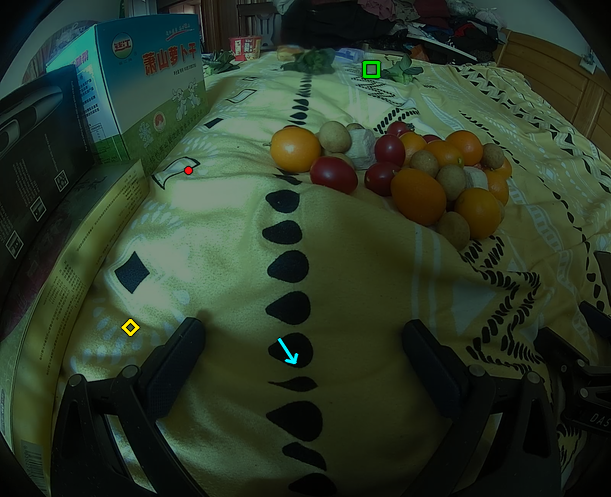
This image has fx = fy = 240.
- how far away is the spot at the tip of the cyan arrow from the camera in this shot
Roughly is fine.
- 75 mm
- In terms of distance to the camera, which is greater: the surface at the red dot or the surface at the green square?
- the surface at the green square
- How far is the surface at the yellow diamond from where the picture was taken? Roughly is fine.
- 83 mm
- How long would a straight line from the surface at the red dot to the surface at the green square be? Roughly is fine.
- 720 mm
